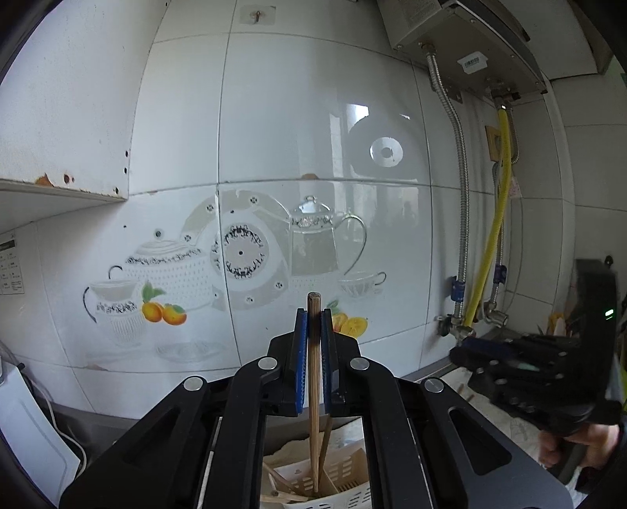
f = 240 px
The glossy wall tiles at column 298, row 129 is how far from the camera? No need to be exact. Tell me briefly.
29 cm or so.
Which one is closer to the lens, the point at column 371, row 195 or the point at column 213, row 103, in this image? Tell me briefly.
It looks like the point at column 213, row 103 is nearer.
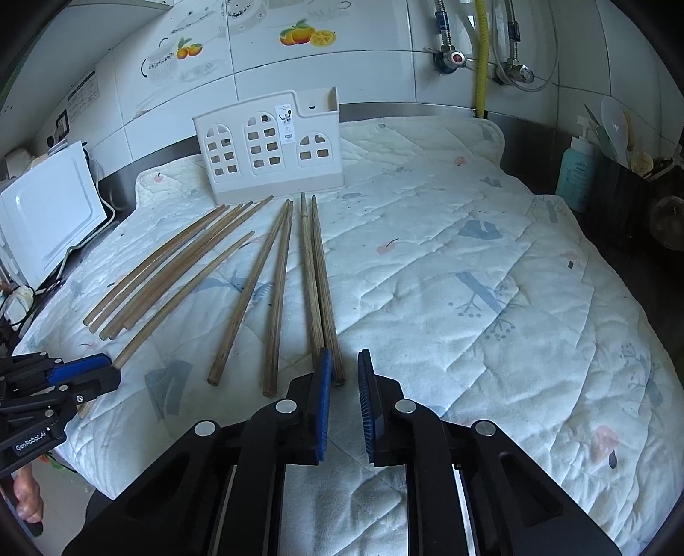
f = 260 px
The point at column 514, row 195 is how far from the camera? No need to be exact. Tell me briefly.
29 cm or so.
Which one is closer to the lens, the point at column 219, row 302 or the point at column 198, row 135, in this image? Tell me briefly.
It looks like the point at column 219, row 302 is nearer.
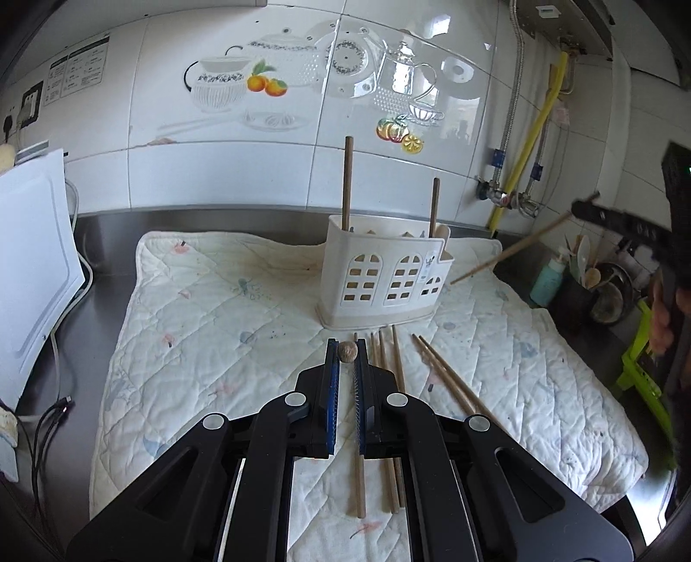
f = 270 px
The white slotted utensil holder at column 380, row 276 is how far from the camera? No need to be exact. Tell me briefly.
34 cm or so.
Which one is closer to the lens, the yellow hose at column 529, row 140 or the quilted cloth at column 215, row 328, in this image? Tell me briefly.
It looks like the quilted cloth is nearer.
